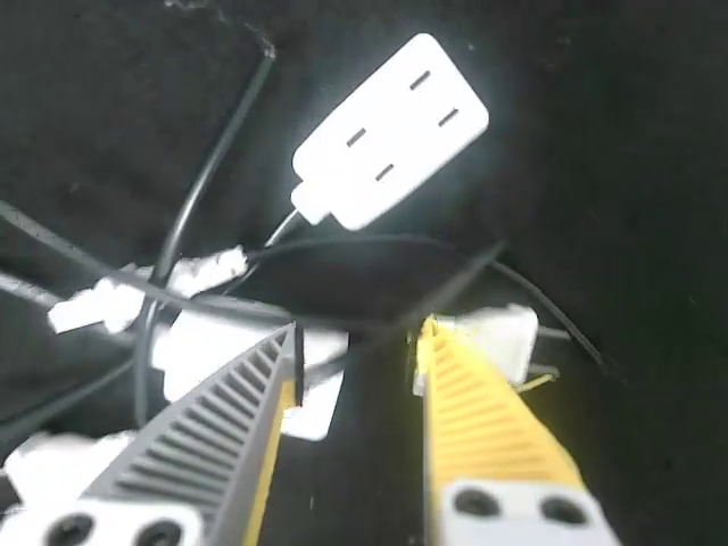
Would you say point x=390, y=250 sits under 10 centimeters away from the camera? Return a boolean.
False
Would you say point x=398, y=423 sits under 26 centimeters away from the camera? Return a boolean.
True
Would you say point x=398, y=361 sits under 20 centimeters away from the camera? Return a boolean.
True
Would you say point x=625, y=241 sits under 30 centimeters away from the camera? Return a boolean.
True
Would you say point x=425, y=118 sits under 9 centimeters away from the camera? Return a boolean.
False
Would you say point x=175, y=143 sits under 7 centimeters away from the camera? Return a boolean.
False
If I drew a straight line from point x=398, y=361 to point x=390, y=250, how long would it be? Tell me briefly.
They're about 3.5 centimeters apart.
Tell me how far into the scene point x=60, y=405 sits, measured from the camera. Tell me briefly.
Looks like 16.0 centimeters.
